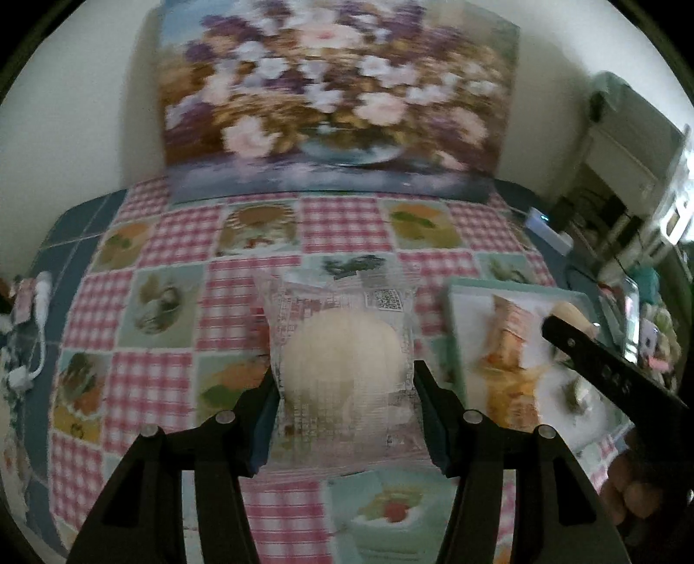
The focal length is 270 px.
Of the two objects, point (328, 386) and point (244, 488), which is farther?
point (244, 488)

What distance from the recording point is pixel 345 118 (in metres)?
0.328

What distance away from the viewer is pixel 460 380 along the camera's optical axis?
23.4 centimetres

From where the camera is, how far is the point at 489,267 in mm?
350

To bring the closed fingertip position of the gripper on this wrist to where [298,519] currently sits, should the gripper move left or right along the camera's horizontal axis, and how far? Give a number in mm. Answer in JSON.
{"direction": "left", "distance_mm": 40}

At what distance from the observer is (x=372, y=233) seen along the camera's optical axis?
1.179 ft

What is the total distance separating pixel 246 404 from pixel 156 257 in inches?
13.23

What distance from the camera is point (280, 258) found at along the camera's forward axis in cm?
31.9

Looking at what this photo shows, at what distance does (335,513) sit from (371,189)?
17.26 inches

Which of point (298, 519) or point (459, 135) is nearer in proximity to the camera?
point (298, 519)

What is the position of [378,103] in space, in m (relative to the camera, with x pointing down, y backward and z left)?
(-0.287, -0.316, -0.049)

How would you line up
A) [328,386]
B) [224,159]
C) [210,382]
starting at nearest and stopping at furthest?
1. [328,386]
2. [210,382]
3. [224,159]

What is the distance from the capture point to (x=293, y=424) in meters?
0.089

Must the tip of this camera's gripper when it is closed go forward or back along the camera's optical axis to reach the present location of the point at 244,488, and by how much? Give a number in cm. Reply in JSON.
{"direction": "forward", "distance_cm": 4.6}

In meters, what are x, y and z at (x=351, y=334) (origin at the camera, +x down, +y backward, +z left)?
(0.013, -0.095, -0.002)

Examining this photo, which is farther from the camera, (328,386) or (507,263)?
(507,263)

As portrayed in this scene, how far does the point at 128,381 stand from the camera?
0.687 ft

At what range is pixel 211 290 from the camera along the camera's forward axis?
285mm

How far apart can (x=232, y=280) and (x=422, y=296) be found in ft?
0.743

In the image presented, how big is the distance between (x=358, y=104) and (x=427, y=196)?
20.0 cm

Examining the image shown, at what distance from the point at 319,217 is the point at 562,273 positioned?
447 millimetres

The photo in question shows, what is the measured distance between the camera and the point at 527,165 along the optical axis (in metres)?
0.487

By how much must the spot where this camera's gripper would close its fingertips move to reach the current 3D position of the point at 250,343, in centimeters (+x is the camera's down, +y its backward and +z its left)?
(1.2, -12.6, 9.6)

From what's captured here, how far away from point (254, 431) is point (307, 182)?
393mm

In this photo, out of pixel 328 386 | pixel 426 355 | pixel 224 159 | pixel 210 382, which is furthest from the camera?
pixel 224 159

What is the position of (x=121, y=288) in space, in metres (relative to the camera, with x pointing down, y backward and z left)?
(-0.012, -0.270, 0.309)

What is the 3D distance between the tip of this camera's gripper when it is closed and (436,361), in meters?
0.167
